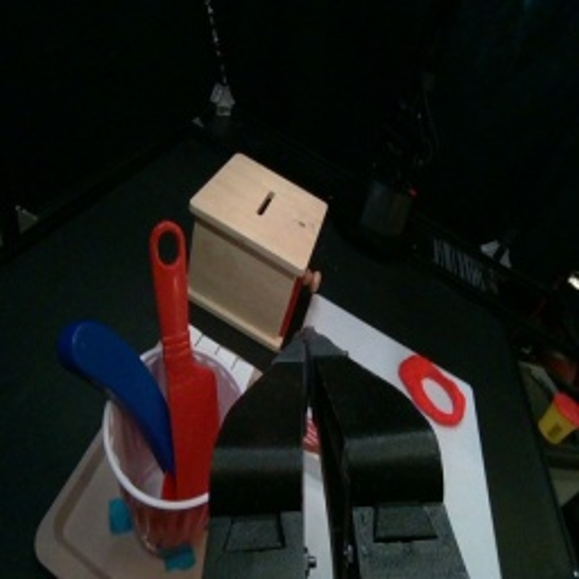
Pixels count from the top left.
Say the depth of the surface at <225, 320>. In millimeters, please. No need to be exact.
478
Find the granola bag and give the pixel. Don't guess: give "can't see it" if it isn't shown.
can't see it
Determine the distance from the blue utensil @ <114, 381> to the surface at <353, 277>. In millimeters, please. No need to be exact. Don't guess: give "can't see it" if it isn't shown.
506
